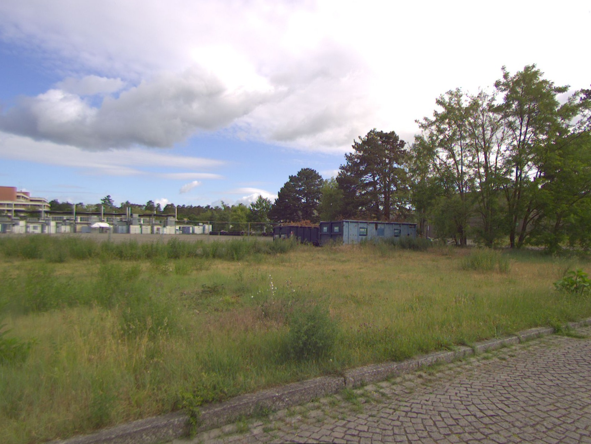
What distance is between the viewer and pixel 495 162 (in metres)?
23.2

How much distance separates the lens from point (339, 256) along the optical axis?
1634 centimetres

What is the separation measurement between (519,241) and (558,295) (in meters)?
13.9

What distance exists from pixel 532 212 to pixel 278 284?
16312 millimetres

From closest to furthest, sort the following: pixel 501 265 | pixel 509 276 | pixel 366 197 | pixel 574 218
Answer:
pixel 509 276 < pixel 501 265 < pixel 574 218 < pixel 366 197

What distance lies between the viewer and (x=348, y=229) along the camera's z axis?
863 inches

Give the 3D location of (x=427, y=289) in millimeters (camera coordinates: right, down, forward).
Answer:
(3144, 1544, 8467)

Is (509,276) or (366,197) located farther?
(366,197)

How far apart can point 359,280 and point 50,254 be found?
37.2 feet

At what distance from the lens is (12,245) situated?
1496 cm

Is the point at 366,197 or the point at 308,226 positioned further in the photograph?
the point at 366,197

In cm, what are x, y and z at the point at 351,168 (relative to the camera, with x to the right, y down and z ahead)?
(959, -882, 6226)

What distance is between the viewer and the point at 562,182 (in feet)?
56.0

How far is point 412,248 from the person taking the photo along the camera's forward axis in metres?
20.5

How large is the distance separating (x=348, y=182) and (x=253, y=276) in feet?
169

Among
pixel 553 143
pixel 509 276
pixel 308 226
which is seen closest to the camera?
pixel 509 276

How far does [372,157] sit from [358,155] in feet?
7.76

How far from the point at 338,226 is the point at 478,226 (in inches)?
306

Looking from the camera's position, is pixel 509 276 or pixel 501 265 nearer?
pixel 509 276

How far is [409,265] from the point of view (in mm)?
13565

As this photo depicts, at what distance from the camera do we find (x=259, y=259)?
14278 mm

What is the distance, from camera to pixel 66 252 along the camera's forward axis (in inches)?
544

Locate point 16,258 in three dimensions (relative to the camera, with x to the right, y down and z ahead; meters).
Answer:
(-10.48, 1.31, 14.27)
